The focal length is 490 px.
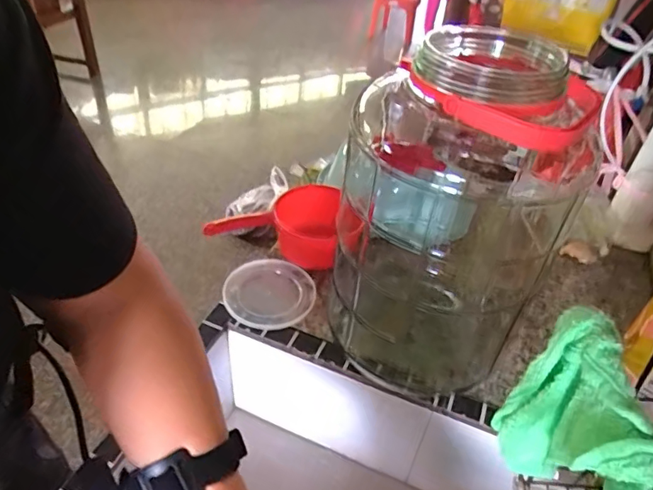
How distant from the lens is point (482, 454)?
622 mm

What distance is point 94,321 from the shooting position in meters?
0.326

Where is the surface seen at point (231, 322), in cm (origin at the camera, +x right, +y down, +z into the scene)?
(-13.4, 11.0, 69.7)

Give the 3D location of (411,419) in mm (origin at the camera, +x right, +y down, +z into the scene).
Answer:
(111, 227, 643)

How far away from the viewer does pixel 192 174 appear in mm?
2380

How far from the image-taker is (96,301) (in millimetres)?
324

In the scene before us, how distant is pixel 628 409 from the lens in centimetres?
30.7

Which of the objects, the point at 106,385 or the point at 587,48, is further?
the point at 587,48

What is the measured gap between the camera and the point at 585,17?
95.5 centimetres

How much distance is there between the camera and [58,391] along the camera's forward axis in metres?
0.603

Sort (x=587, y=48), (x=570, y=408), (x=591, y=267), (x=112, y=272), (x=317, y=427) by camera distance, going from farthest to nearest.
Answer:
1. (x=587, y=48)
2. (x=591, y=267)
3. (x=317, y=427)
4. (x=570, y=408)
5. (x=112, y=272)

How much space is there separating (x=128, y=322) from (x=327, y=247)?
0.419 m

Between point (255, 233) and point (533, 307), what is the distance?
1.373 metres

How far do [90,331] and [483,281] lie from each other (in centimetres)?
62.8

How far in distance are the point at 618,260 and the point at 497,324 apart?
387 mm

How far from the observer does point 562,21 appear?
3.305ft

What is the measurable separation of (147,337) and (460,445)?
1.504ft

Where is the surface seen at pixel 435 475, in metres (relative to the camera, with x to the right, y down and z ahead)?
(0.149, 0.315, 0.677)

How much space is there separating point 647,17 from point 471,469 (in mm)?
1550

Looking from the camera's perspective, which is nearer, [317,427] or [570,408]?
[570,408]

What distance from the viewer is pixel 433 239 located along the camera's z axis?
30.37 inches

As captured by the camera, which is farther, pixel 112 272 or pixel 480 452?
pixel 480 452

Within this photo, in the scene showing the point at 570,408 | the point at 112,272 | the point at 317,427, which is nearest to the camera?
the point at 112,272
